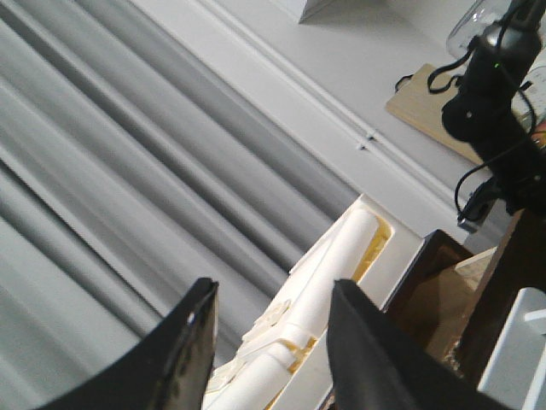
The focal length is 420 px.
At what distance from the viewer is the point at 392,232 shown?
15.13 inches

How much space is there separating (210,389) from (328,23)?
41.02 inches

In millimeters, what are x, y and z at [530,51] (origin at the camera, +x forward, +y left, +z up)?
(403, -244, 129)

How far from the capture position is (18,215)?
79.2 cm

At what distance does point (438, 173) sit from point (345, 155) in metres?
0.248

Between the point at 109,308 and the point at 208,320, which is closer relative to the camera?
the point at 208,320

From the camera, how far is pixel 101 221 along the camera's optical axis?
83.3 centimetres

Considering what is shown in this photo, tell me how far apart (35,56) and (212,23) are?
427mm

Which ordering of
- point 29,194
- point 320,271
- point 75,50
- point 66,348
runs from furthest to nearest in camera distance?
point 75,50
point 29,194
point 66,348
point 320,271

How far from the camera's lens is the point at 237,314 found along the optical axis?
0.816m

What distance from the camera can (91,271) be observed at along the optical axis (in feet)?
2.522

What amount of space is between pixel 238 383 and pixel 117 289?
1.728 ft

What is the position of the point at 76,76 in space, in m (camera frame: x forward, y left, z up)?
(0.967, 0.449, 0.254)

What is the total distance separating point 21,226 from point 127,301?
248 millimetres

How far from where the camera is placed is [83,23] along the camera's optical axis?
1.015 m

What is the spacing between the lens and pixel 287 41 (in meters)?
1.127

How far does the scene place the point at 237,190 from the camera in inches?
38.60

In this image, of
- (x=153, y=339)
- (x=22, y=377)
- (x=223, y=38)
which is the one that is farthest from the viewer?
(x=223, y=38)

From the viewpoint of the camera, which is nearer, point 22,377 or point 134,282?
point 22,377

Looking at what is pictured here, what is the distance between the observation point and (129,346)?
73.2cm

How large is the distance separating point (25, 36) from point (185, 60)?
0.360 metres

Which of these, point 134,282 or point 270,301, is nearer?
point 134,282

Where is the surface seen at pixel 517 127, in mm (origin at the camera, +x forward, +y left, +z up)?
(463, -266, 66)
